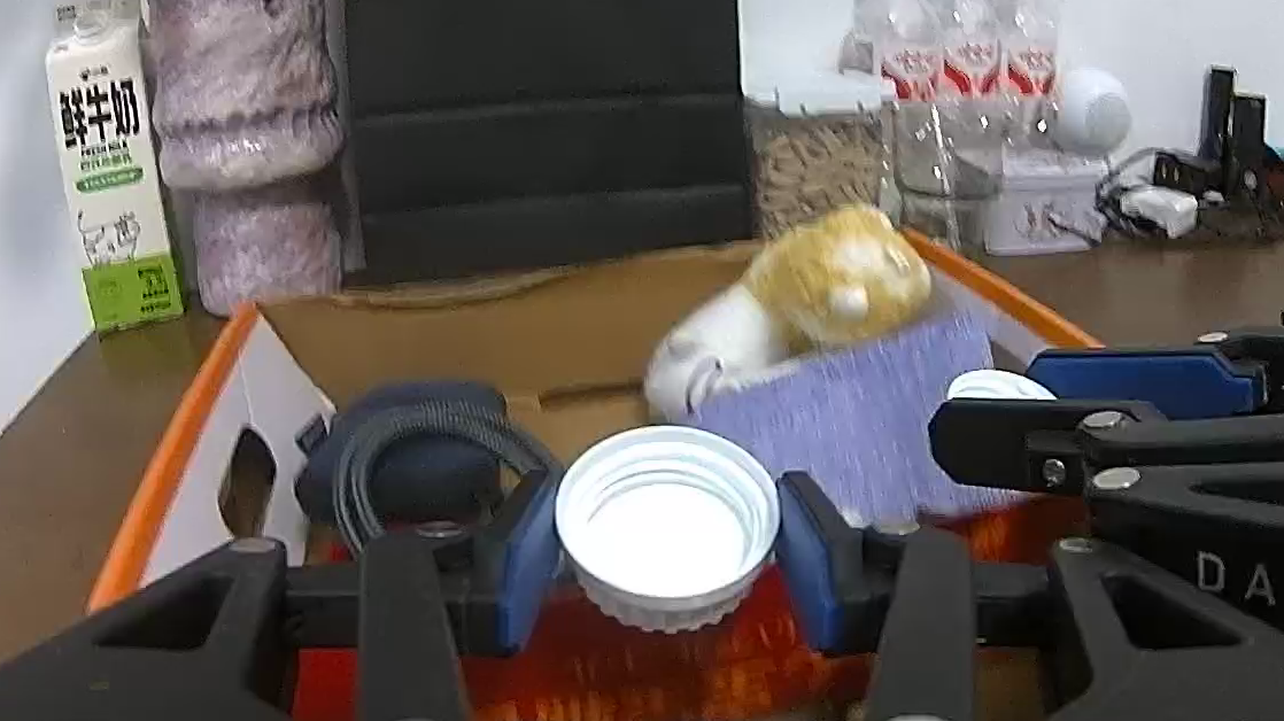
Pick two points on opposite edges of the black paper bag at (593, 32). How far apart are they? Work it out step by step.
Actual size ≈ 25.3 cm
Opposite edges: (345, 48), (739, 24)
Size in the image = √((739 - 345)² + (48 - 24)²) = 395 px
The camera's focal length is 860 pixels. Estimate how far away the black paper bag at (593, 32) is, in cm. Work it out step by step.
Depth = focal length · actual size / size in the image = 860 · 25.3 / 395 = 55.1 cm
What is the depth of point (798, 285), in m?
0.349
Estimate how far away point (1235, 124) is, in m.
0.740
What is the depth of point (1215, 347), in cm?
15.8
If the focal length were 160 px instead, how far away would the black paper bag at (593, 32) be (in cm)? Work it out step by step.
Depth = focal length · actual size / size in the image = 160 · 25.3 / 395 = 10.2 cm
